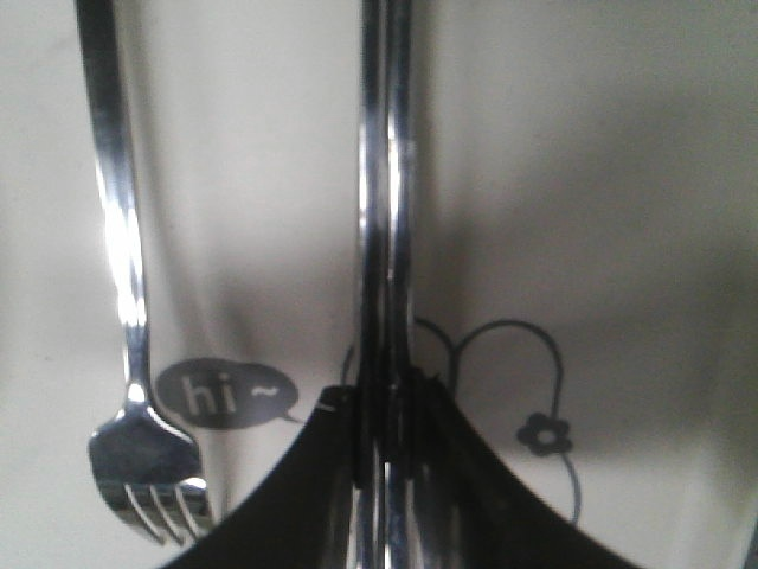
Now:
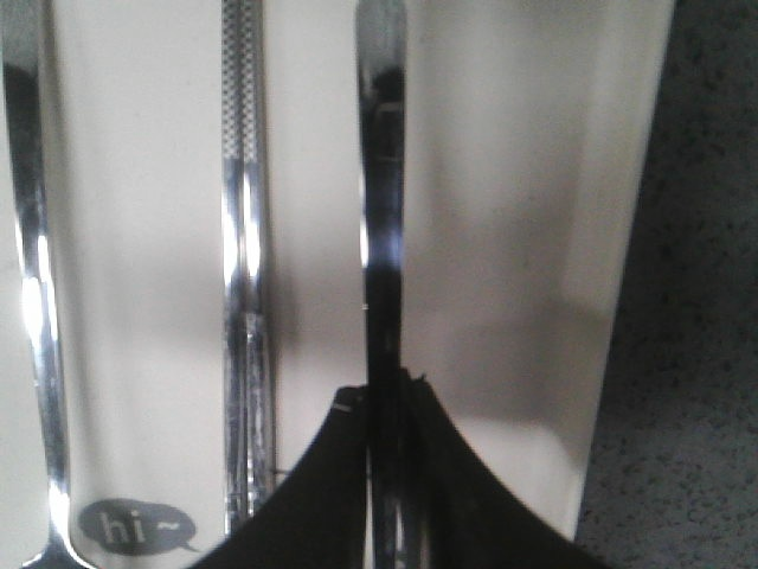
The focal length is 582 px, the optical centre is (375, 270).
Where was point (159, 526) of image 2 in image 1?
[254, 392]
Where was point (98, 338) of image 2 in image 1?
[179, 148]
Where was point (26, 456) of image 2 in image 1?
[93, 307]
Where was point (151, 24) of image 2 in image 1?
out of view
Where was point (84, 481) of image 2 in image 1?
[164, 337]
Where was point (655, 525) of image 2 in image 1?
out of view
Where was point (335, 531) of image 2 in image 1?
on the gripper
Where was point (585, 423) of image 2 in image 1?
out of view
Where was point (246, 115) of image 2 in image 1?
out of view
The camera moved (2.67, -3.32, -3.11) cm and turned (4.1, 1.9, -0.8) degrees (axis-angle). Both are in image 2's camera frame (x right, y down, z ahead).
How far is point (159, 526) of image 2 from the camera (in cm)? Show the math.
Match in image 1: (254, 392)
Lens distortion: small
Corrected for the turn = (254, 392) rotated by (-4.1, -1.9, 0.8) degrees = (229, 435)
Parallax in y = 435 − 526 = -91 px
Pixels from centre = 435 − 270 = 165 px
Depth = (focal length × move down − pixels from centre × move ahead) ÷ parallax = (582 × (-3.32) − 165 × (-3.11)) ÷ (-91) = (-1932.24 − (-513.15)) ÷ (-91) = -1419.09 ÷ (-91) = 15.6 cm
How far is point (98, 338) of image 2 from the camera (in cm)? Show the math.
Match in image 1: (179, 148)
Lens distortion: small
Corrected for the turn = (179, 148) rotated by (-4.1, -1.9, 0.8) degrees = (161, 187)
Parallax in y = 187 − 338 = -151 px
Pixels from centre = 187 − 270 = -83 px
Depth = (focal length × move down − pixels from centre × move ahead) ÷ parallax = (582 × (-3.32) − (-83) × (-3.11)) ÷ (-151) = (-1932.24 − 258.13) ÷ (-151) = -2190.37 ÷ (-151) = 14.5 cm
